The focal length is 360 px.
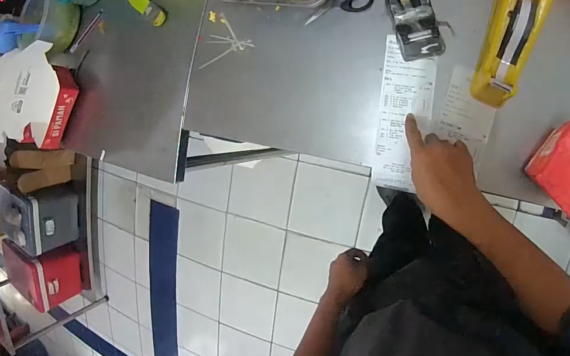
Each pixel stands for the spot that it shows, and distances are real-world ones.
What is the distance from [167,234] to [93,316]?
109.8 cm

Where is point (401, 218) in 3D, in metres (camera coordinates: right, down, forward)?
(0.342, 0.120, 1.024)

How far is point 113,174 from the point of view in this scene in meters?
1.884

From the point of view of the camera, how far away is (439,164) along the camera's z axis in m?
0.413

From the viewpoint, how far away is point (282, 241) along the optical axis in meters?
1.527

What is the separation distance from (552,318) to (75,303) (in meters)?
2.876

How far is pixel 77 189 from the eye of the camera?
6.059 feet

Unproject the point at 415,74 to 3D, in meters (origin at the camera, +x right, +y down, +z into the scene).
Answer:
(0.187, -0.154, 0.491)

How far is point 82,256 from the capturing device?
189.7 centimetres

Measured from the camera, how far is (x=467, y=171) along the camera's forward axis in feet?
1.310

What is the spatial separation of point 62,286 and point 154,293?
0.601 meters

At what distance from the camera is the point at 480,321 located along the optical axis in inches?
13.17

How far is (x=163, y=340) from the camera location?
1933mm

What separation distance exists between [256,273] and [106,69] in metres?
1.135

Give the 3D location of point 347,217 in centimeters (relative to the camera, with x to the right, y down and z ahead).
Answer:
(24.6, 16.0, 142.0)

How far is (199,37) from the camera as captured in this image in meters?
0.617
